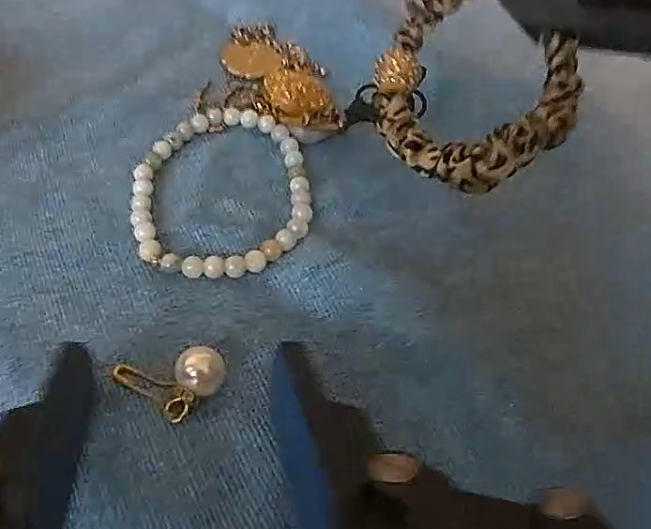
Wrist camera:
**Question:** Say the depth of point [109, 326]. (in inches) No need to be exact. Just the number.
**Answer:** 5

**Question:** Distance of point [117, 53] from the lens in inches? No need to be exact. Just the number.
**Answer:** 8

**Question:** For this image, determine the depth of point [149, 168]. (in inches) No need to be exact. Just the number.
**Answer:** 6

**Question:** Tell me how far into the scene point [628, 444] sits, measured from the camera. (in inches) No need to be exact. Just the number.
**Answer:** 6

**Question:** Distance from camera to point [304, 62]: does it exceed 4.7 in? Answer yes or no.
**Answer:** yes

